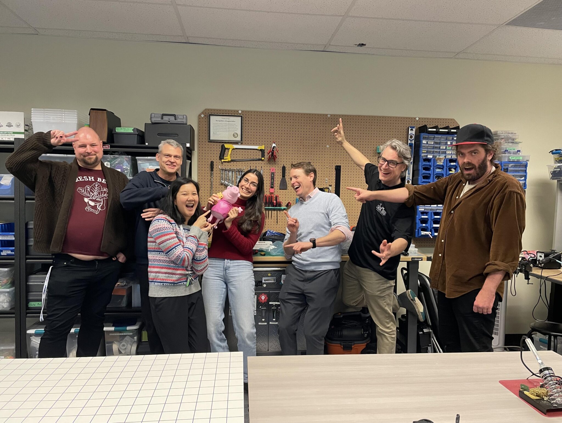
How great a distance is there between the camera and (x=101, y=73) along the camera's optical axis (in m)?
3.51

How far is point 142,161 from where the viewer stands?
307 cm

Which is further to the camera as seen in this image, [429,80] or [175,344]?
[429,80]

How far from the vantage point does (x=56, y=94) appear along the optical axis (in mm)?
3471

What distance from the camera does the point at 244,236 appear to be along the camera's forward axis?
2512 mm

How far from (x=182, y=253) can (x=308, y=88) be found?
245 centimetres

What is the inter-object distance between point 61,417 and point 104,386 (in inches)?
5.9

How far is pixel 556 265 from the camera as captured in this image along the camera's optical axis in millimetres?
3189

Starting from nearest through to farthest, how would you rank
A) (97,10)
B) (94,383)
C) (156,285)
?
(94,383), (156,285), (97,10)

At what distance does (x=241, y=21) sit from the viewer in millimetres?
2996

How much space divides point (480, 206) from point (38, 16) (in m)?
3.62

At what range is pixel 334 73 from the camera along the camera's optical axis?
12.3 feet

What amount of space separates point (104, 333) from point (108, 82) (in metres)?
2.36

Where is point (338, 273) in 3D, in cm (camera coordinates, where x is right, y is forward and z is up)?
(44, 272, -47)

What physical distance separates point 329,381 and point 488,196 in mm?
1273

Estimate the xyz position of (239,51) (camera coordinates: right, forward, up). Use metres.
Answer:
(-0.42, 3.62, 1.62)

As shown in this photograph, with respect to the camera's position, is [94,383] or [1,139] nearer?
[94,383]

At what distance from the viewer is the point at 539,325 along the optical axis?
312 centimetres

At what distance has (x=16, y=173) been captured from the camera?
2229mm

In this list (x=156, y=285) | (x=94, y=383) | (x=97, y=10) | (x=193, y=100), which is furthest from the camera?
(x=193, y=100)

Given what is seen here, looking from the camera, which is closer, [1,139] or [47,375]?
[47,375]

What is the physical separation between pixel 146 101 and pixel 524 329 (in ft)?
15.5

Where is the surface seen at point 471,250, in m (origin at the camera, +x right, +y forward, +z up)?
(0.99, 1.87, -0.20)
